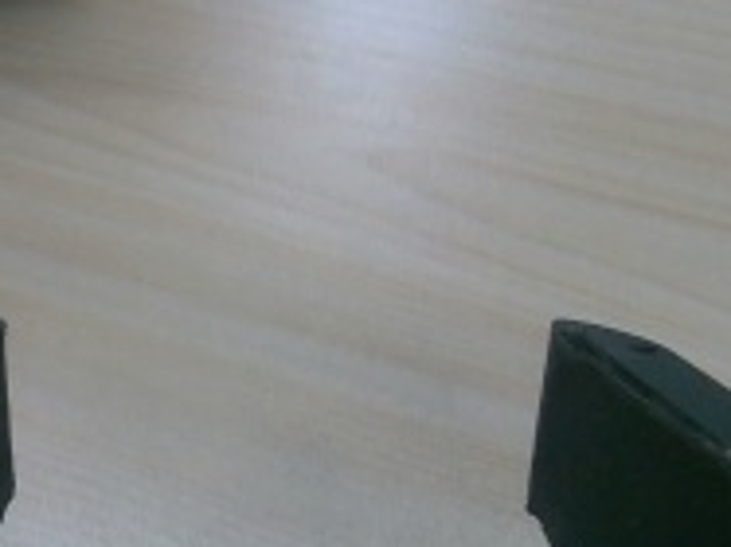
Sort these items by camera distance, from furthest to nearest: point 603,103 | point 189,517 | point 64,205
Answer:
point 603,103 > point 64,205 > point 189,517

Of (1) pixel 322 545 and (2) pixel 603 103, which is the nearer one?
(1) pixel 322 545

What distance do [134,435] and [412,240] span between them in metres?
0.072

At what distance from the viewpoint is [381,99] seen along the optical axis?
0.691ft

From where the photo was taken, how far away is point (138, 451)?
0.468 feet

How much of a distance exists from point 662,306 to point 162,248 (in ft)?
0.330

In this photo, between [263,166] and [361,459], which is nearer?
[361,459]

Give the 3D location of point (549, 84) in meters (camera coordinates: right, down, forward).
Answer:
(0.043, -0.046, 0.223)

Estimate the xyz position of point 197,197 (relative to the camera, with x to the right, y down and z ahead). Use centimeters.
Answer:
(-3.7, -1.7, 18.2)

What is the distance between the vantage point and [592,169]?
0.674ft

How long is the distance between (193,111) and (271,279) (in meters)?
0.053

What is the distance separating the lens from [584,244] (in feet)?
0.625

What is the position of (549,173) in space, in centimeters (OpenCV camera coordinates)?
(3.9, -2.2, 20.3)

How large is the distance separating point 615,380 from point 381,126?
12.4 cm

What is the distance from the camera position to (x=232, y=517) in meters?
0.138

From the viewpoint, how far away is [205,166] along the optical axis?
0.188m

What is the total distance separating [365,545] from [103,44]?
0.140 metres

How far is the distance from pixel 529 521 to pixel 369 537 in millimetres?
27

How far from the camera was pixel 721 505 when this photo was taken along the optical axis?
0.251 ft

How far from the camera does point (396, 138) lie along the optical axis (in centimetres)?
20.3

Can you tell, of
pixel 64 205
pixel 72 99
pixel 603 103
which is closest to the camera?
pixel 64 205

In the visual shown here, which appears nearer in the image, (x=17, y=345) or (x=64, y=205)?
(x=17, y=345)

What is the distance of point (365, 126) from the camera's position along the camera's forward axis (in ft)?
0.669
